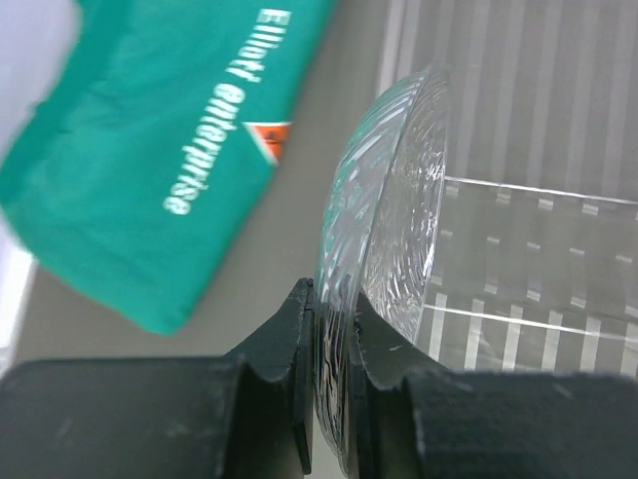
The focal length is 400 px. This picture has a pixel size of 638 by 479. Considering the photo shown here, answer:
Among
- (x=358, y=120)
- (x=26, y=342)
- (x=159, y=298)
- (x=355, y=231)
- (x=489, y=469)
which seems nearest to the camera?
(x=489, y=469)

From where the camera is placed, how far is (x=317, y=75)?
1.241 feet

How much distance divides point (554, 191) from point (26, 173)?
1.557 feet

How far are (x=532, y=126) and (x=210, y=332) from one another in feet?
1.141

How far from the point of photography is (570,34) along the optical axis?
0.352 meters

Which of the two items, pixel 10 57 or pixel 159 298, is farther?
pixel 10 57

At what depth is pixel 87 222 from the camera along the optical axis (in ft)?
1.187

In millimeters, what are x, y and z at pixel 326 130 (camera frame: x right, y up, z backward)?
(7, 102, -374)

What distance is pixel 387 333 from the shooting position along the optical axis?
9.3 centimetres

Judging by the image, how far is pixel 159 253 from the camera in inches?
13.88

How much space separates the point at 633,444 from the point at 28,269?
0.489m

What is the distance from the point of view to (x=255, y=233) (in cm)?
37.7

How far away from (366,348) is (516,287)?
0.307 metres

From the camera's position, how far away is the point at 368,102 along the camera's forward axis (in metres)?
0.371

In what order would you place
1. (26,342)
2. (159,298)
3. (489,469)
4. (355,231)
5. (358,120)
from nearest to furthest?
(489,469), (355,231), (159,298), (358,120), (26,342)

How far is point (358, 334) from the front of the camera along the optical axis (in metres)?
0.093

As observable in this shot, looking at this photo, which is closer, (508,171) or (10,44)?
(508,171)

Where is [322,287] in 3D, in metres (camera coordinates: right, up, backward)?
(0.001, -0.014, -0.116)

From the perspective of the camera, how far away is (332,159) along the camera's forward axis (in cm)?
37.2

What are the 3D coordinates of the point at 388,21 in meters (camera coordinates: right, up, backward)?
(0.066, 0.206, -0.373)

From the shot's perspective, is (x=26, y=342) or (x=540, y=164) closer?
(x=540, y=164)

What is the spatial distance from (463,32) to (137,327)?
1.356 ft

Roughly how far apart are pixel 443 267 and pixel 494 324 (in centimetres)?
6.5
